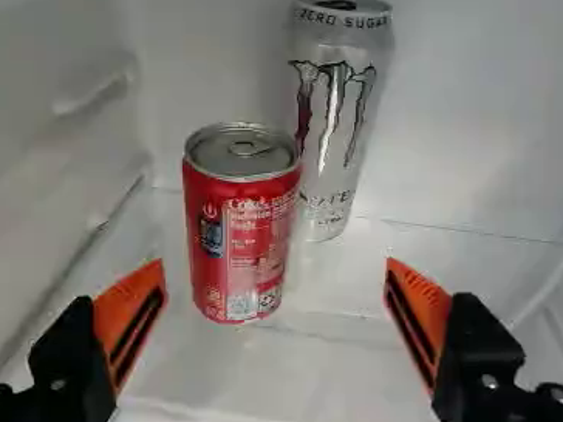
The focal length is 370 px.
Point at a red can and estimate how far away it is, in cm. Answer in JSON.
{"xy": [243, 223], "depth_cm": 16.4}
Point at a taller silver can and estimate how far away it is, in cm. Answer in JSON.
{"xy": [334, 115], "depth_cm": 20.4}
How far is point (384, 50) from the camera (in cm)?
19.3
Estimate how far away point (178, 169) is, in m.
0.321
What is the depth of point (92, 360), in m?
0.118
